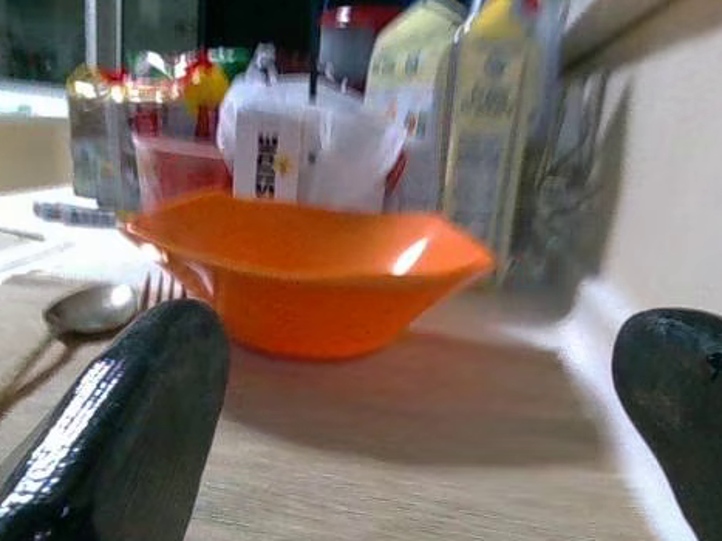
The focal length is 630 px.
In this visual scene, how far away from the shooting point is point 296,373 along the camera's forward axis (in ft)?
0.93

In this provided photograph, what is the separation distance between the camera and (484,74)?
434 millimetres

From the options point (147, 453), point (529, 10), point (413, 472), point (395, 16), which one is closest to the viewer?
point (147, 453)

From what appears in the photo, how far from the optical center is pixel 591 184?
0.47m

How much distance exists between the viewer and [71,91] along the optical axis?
1.976 ft

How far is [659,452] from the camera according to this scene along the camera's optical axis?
0.295 feet

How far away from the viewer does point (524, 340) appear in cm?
36.3

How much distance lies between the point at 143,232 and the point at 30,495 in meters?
0.24

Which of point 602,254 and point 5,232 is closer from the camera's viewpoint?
point 602,254

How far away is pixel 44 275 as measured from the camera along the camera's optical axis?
0.39 metres

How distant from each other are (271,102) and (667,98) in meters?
0.25

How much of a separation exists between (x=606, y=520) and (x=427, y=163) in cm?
30.2

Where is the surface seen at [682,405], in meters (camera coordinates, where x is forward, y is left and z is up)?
(0.082, -0.043, -0.018)

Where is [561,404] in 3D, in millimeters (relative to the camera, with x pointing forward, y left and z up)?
(277, -91, -61)

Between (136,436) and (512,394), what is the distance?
0.787 feet

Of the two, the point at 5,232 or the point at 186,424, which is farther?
the point at 5,232

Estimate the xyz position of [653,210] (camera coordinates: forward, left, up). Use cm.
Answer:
(31.7, -14.9, 3.0)

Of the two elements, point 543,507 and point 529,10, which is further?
point 529,10

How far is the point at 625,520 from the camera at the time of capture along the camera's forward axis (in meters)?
0.19

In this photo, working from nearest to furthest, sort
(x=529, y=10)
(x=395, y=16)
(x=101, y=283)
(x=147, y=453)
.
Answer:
(x=147, y=453) < (x=101, y=283) < (x=529, y=10) < (x=395, y=16)

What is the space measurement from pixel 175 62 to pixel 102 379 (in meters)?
0.65

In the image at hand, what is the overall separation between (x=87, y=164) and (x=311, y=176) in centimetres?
28.6

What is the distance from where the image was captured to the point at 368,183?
0.44 m
